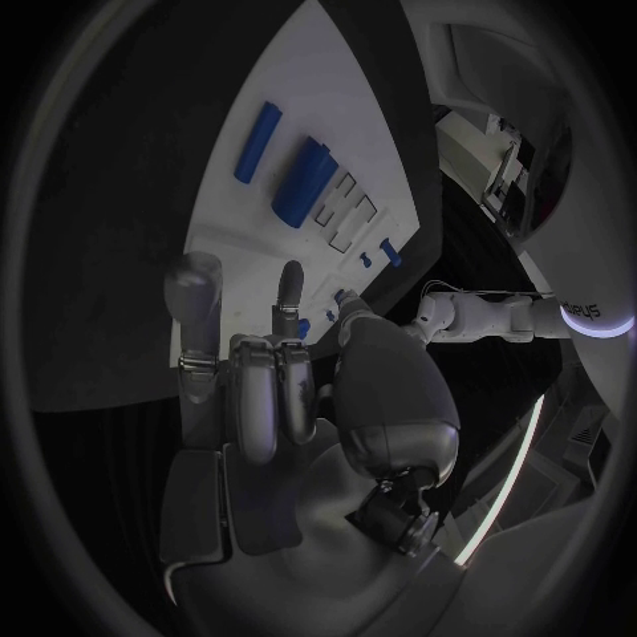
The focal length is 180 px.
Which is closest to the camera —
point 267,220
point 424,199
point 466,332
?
point 267,220

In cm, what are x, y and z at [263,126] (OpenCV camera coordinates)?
(-3.4, -10.3, 9.1)

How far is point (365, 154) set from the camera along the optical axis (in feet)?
0.53

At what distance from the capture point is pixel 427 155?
0.20 metres

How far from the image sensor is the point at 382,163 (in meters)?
0.18

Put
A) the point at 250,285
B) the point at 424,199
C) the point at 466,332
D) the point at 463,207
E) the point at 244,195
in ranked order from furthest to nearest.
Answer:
the point at 463,207 > the point at 466,332 > the point at 424,199 > the point at 250,285 > the point at 244,195

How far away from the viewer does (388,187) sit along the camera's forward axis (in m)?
0.21

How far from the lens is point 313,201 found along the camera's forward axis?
0.14m

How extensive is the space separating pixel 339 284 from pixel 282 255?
15.1 cm

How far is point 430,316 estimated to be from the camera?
0.41 m

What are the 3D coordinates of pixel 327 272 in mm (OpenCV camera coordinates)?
(21, -58, 284)

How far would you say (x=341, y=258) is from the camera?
0.28m

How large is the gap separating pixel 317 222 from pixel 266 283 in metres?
0.09

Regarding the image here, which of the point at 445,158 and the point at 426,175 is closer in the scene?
the point at 426,175

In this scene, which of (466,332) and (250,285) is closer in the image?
(250,285)

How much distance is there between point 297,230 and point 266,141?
98mm

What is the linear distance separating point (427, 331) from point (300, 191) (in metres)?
0.43

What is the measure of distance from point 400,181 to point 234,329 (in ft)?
0.99

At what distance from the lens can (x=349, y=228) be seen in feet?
0.70

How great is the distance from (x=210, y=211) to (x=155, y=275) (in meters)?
0.08

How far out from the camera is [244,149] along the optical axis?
100 mm

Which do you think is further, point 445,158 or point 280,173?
point 445,158

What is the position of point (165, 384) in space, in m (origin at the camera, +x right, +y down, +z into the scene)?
(-0.276, 0.099, 0.254)
